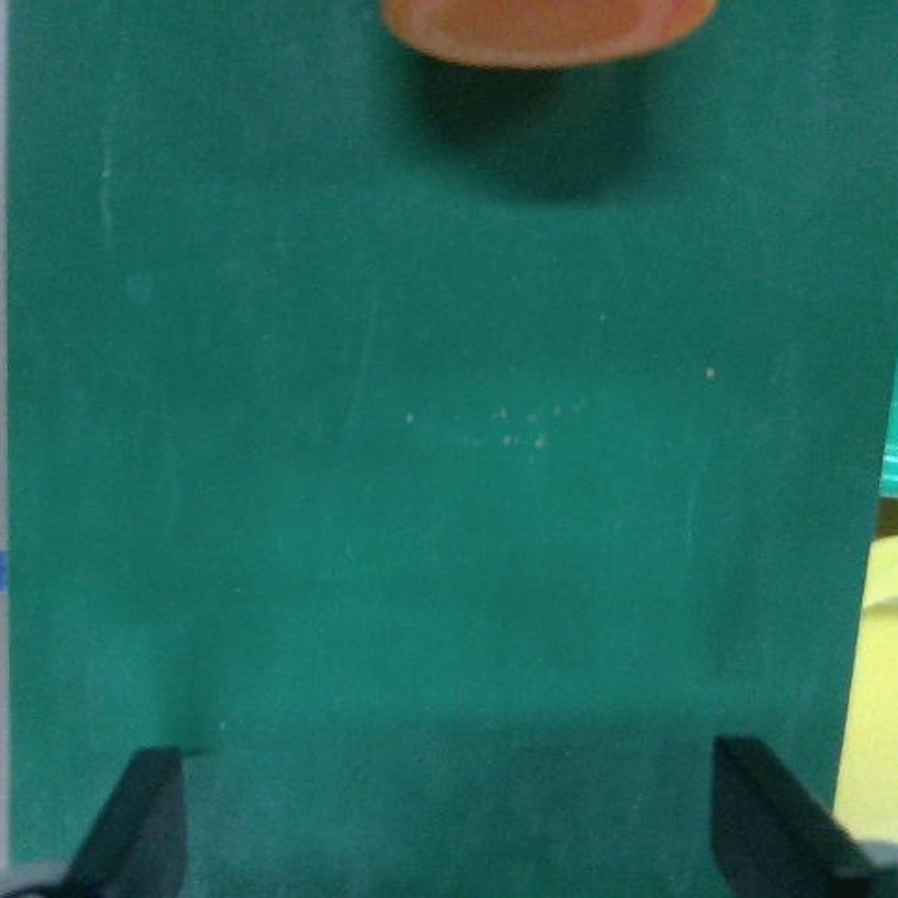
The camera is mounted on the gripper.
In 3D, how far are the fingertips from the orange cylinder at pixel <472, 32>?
About 122mm straight-line.

